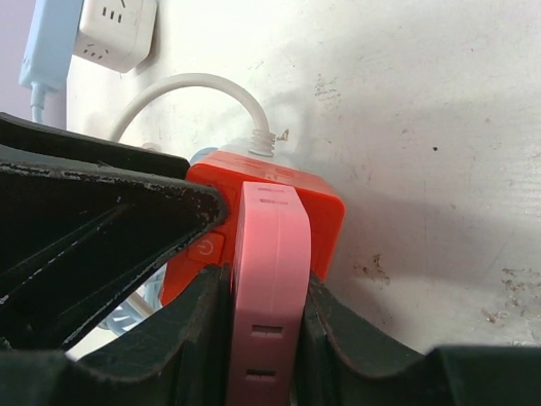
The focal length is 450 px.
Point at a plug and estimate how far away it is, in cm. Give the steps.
Position in the image: (119, 11)
Edges: (81, 15), (152, 30)
Apparent size = √((152 − 81)² + (30 − 15)²) = 73 px
Real size ≈ 5.8 cm
Depth = focal length × real size ÷ apparent size = 450 × 5.8 ÷ 73 = 35.8 cm
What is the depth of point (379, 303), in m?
0.208
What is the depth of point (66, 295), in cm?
13.3
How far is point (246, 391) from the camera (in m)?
0.113
